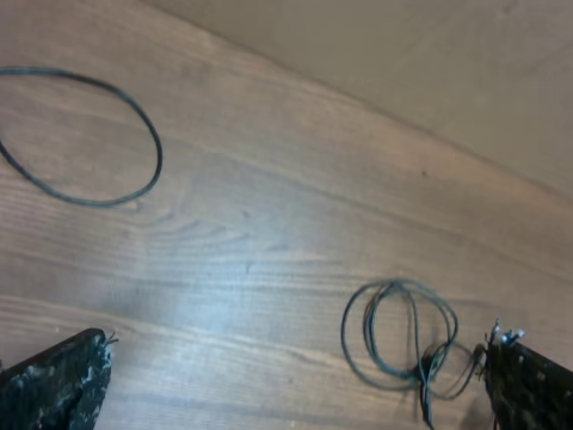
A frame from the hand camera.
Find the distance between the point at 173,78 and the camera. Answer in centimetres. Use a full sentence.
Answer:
The range from the camera to the point at 173,78 is 49.3 centimetres.
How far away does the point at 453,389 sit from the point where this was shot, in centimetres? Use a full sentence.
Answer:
The point at 453,389 is at a depth of 54.7 centimetres.
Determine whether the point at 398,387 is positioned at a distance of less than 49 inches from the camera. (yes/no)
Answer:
yes
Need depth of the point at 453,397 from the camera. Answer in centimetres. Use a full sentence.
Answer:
The point at 453,397 is at a depth of 54.4 centimetres.
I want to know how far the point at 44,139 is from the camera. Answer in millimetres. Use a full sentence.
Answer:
The range from the camera to the point at 44,139 is 421 millimetres.
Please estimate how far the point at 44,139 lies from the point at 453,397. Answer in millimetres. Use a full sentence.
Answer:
The segment joining the point at 44,139 and the point at 453,397 has a length of 615 millimetres.
